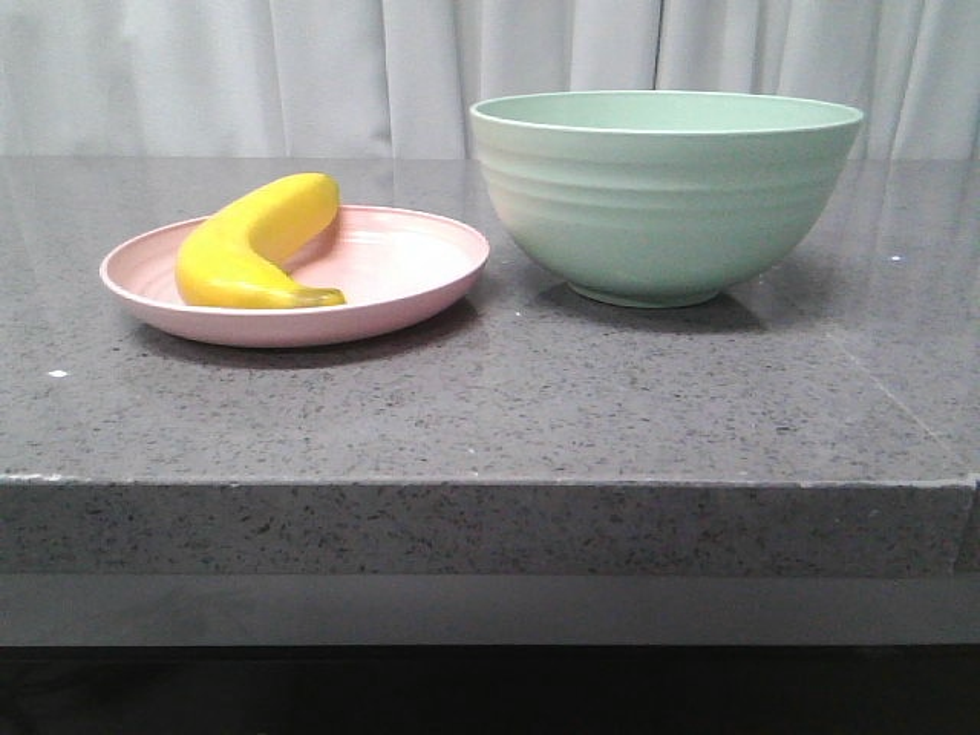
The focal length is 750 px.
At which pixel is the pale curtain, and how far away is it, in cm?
(80, 78), 80.5 cm
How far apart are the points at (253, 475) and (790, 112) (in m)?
0.364
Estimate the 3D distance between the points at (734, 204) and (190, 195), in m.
0.710
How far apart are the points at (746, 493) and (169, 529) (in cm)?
19.7
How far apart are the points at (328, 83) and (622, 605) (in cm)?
68.4
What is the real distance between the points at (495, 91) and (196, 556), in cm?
65.9
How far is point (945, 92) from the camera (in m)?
0.804
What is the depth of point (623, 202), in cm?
32.8
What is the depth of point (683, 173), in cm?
31.6
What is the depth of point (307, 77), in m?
0.800
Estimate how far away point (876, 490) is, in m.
0.251
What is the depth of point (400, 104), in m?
0.812
